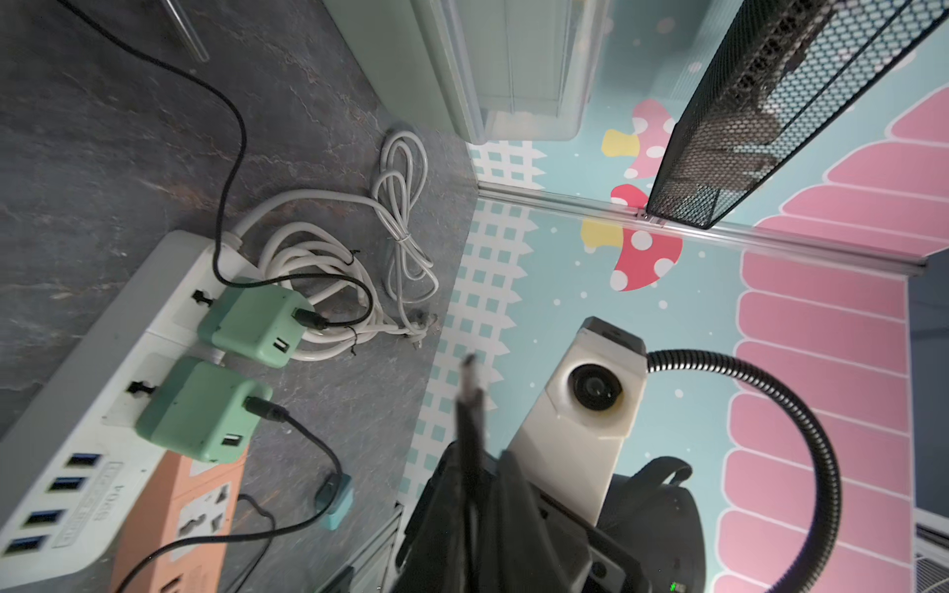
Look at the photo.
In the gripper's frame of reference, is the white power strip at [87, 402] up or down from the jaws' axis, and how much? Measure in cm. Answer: 2.3 centimetres down
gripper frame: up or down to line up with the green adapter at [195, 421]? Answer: down
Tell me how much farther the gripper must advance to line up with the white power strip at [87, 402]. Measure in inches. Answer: 2.0 inches
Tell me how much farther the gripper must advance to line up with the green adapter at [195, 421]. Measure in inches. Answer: 2.2 inches
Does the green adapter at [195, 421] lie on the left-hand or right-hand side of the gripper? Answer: left
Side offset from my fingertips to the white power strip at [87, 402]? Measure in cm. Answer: 17.7 centimetres to the left
